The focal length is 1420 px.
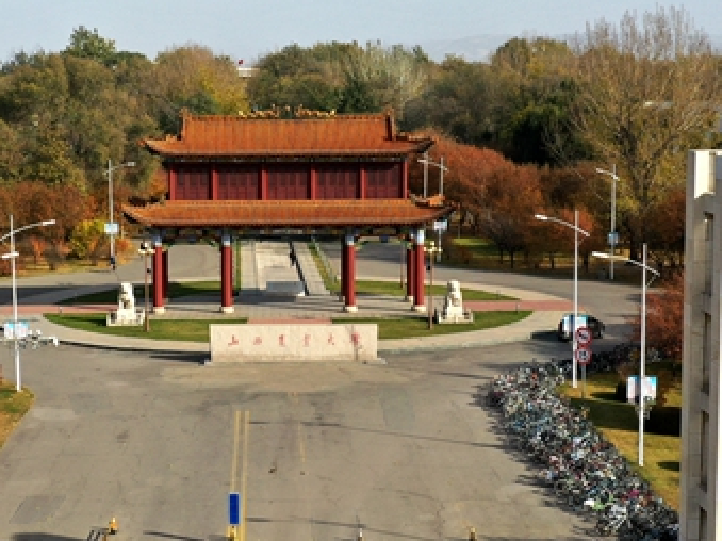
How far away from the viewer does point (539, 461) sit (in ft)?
134

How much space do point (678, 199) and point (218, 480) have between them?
4743cm

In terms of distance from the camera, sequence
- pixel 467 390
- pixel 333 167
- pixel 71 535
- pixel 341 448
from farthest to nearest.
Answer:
pixel 333 167 > pixel 467 390 > pixel 341 448 > pixel 71 535

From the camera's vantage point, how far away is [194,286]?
242 feet

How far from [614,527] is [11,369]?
26.7 metres

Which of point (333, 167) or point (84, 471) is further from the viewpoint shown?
point (333, 167)

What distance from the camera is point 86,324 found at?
205 ft

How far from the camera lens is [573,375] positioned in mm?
50766

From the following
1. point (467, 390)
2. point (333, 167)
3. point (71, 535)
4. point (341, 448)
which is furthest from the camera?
point (333, 167)

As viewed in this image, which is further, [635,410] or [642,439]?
[635,410]

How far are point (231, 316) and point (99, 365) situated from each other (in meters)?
10.1

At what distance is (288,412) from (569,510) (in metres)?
13.0

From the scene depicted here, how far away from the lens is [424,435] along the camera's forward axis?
4379 cm

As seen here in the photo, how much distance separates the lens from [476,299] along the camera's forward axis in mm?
70445

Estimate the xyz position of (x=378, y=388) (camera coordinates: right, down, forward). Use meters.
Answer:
(0.58, 4.21, 50.69)

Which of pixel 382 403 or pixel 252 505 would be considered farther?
pixel 382 403

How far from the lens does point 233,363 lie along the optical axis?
54829mm

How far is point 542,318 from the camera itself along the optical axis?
210 ft

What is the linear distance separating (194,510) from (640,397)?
1262 cm

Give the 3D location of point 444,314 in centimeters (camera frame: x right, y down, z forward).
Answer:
(367, 195, 6369)

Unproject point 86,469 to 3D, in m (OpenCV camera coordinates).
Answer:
(-7.72, 5.58, 39.56)

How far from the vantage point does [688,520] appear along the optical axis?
82.7ft

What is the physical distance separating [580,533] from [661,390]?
15735 millimetres
